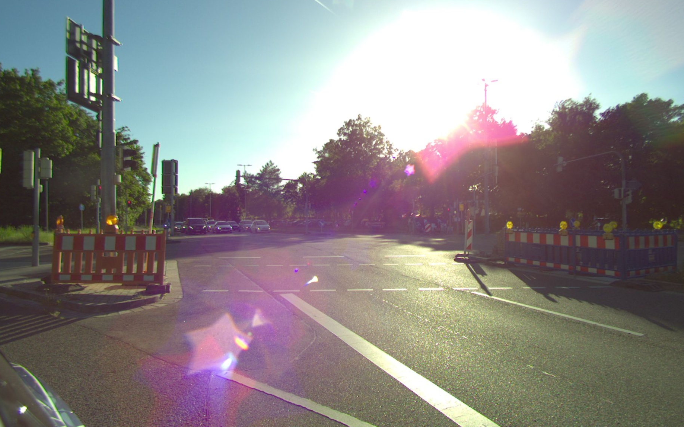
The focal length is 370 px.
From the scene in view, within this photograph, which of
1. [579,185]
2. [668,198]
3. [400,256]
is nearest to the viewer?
[400,256]

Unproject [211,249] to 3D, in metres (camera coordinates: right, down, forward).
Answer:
(-6.31, 1.69, 18.01)

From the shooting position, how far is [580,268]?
340 inches

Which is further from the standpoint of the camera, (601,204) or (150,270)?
(601,204)

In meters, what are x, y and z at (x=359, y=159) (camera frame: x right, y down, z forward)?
(2.76, -8.25, 57.94)

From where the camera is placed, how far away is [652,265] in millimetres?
8111

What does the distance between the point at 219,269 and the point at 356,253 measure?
20.8ft

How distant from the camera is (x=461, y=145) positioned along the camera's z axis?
185 feet

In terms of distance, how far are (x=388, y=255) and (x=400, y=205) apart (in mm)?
38170

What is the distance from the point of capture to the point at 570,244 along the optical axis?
8.76m

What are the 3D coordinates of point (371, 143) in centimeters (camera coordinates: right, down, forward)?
(507, -1167, 6320)

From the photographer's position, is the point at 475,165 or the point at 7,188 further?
the point at 475,165

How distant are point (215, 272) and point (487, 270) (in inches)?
294

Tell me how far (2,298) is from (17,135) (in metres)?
40.2

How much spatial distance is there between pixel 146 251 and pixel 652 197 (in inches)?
2313

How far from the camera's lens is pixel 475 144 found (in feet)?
168

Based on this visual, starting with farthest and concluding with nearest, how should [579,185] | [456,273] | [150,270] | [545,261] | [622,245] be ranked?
[579,185]
[545,261]
[150,270]
[456,273]
[622,245]

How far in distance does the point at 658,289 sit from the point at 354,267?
22.1 ft

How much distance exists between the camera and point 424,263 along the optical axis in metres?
11.6

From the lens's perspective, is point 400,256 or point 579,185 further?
point 579,185

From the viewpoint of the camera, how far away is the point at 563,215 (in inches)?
1786

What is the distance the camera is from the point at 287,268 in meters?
10.7

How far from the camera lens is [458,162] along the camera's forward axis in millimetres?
53106
